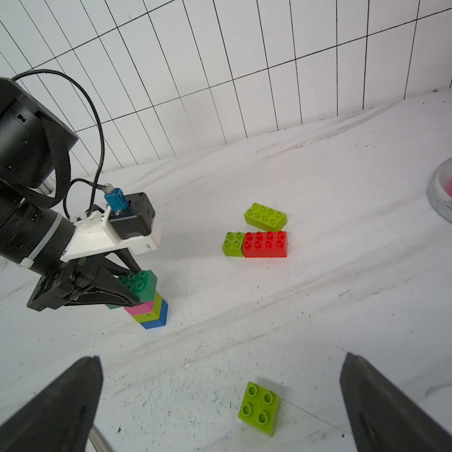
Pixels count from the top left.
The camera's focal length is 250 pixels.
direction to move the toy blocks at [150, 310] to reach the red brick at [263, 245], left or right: right
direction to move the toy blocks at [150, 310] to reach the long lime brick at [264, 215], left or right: right
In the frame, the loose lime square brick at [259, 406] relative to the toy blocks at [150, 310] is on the right.
